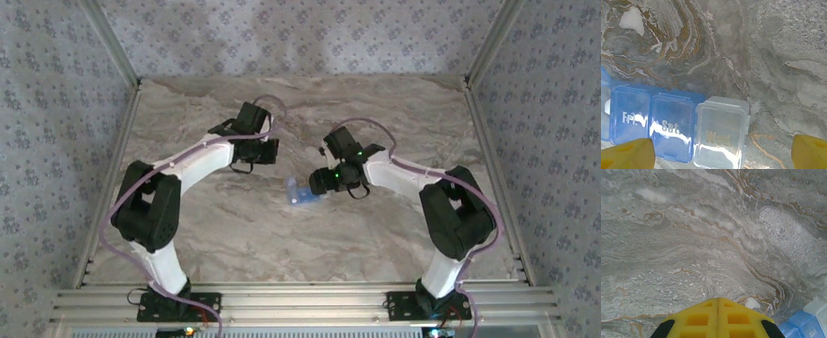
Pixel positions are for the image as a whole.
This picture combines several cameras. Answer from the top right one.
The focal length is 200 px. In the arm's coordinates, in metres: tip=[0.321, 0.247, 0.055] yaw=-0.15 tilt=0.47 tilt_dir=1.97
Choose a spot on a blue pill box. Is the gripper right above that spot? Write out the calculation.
Blue pill box: pixel (663, 126)
Where the gripper would land: (730, 133)
Offset right in the image ~ -0.040 m
Offset up in the image ~ 0.002 m
Image right, in the arm's axes = (cos(yaw), sin(yaw)) = (cos(-0.15), sin(-0.15)) = (0.989, -0.149)
Image up, in the arm's axes = (-sin(yaw), cos(yaw)) = (0.149, 0.989)
Move = offset right * image right + offset up * image up = -0.040 * (0.989, -0.149) + 0.002 * (0.149, 0.989) = (-0.039, 0.008) m
New position = tip + move = (0.321, 0.247) + (-0.039, 0.008) = (0.282, 0.255) m
Length of the move = sqrt((-0.039)**2 + 0.008**2) = 0.040 m
Lined up (within 0.02 m)? 0.040 >= 0.02, so no
